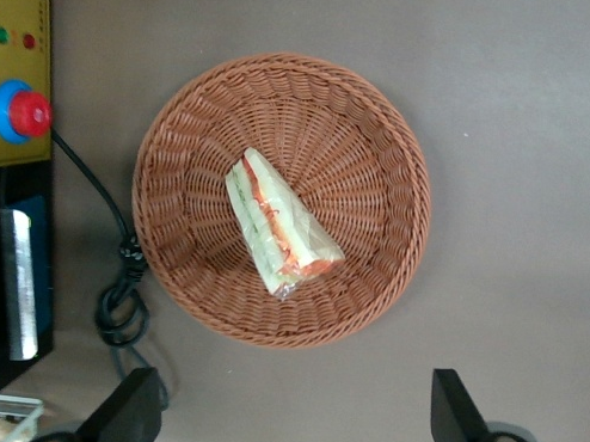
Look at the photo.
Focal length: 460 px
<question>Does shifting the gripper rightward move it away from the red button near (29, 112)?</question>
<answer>Yes.</answer>
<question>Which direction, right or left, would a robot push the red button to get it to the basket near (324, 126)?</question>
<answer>Right.</answer>
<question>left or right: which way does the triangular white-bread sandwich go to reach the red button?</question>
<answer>Left.</answer>
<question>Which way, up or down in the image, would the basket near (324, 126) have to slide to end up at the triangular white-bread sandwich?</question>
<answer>Down.</answer>
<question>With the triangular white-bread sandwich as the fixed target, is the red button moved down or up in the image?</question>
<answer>Down.</answer>
